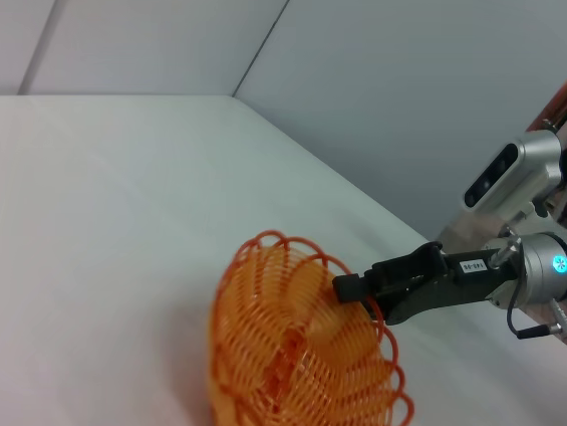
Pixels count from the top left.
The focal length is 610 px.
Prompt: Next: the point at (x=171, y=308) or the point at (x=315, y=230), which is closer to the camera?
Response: point at (x=171, y=308)

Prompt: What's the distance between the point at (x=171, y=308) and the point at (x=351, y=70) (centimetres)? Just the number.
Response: 56

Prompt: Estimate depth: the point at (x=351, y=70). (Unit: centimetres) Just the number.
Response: 85

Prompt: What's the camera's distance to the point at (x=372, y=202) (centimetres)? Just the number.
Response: 82

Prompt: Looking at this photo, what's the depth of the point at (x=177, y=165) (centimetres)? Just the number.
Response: 57

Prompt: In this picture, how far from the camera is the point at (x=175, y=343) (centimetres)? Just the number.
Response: 36

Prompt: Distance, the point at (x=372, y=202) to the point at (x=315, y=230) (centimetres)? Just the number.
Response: 22

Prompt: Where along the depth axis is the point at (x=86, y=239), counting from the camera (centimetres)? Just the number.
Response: 39

